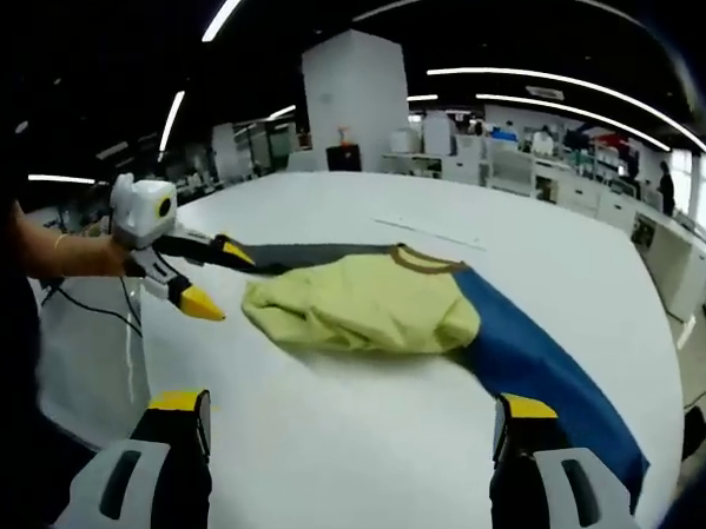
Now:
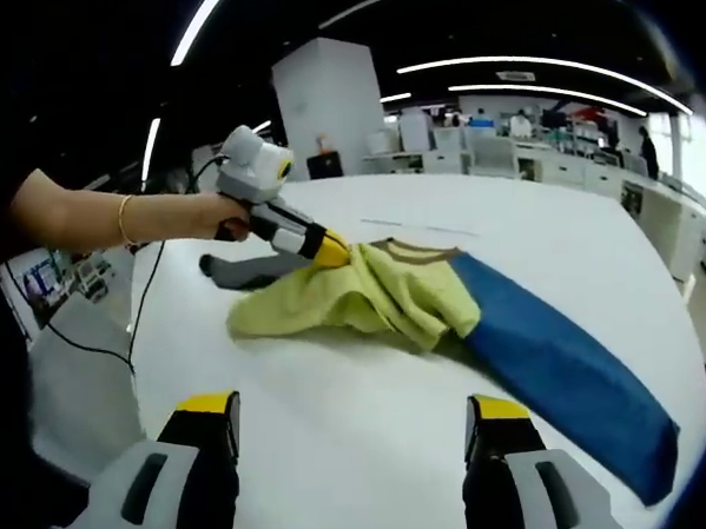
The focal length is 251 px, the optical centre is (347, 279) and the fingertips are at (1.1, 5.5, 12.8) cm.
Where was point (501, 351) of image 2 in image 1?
[495, 367]
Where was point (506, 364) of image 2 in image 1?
[498, 380]
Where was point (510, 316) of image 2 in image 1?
[506, 335]
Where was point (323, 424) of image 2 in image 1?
[320, 418]
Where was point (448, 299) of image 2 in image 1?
[449, 312]
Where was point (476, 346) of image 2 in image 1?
[472, 361]
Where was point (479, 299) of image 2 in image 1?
[478, 316]
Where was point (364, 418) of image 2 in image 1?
[361, 417]
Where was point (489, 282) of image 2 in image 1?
[489, 300]
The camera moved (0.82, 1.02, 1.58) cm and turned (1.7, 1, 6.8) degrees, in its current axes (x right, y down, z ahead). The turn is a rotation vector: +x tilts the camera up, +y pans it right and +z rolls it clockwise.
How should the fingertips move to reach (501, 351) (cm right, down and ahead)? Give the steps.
Same point in image 1: (495, 367)
Lens distortion: too large to triangulate
Estimated depth: about 19.6 cm
Right of the camera: about 14.4 cm
Down from the camera: about 6.7 cm
From the fingertips = (right, down, depth) - fingertips = (14.4, 6.7, 19.6) - (1.1, 5.5, 12.8) = (13.3, 1.2, 6.8) cm
Is that point where the fingertips would close? no
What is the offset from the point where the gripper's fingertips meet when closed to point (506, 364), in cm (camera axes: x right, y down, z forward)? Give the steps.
Same point in image 1: (498, 380)
Lens distortion: too large to triangulate
Estimated depth: about 18.5 cm
Right of the camera: about 14.4 cm
Down from the camera: about 7.7 cm
From the fingertips = (right, down, depth) - fingertips = (14.4, 7.7, 18.5) - (1.1, 5.5, 12.8) = (13.3, 2.2, 5.7) cm
Is that point where the fingertips would close? no
